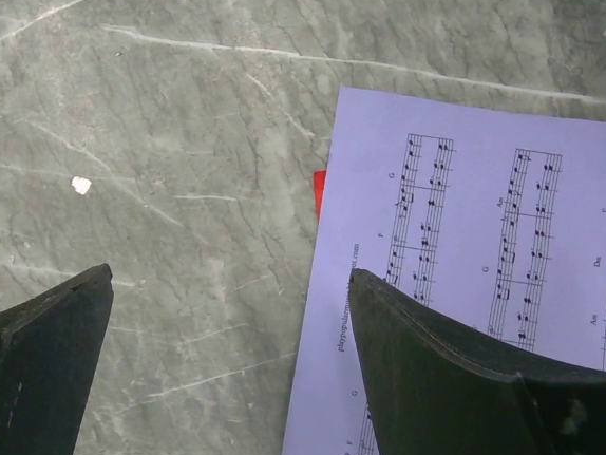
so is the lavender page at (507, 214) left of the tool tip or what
No.
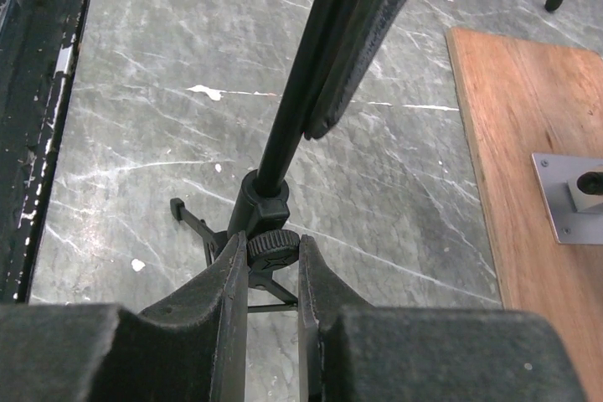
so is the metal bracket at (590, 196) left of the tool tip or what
No.
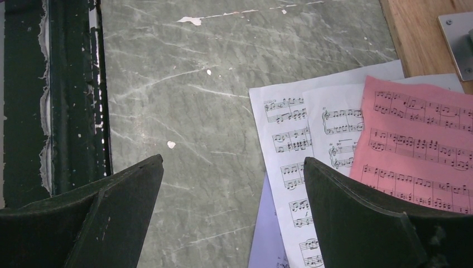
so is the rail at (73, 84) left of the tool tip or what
Yes.
